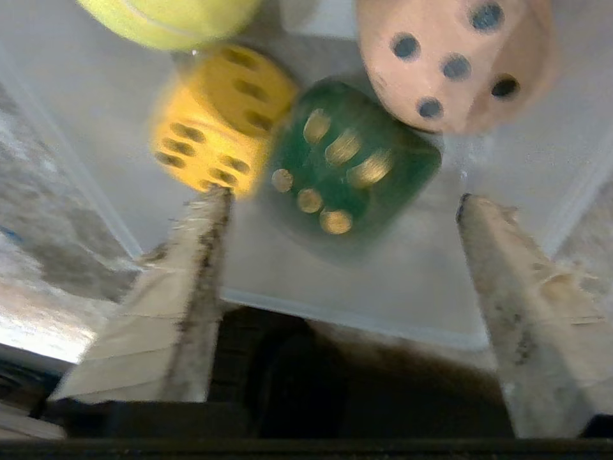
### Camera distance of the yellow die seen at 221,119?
5.9 inches or so.

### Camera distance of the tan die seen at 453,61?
4.4 inches or so.

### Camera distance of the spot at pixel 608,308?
10.3 inches or so.

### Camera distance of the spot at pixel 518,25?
4.0 inches or so.

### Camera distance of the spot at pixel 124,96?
9.2 inches or so.

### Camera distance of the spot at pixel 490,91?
4.6 inches or so.

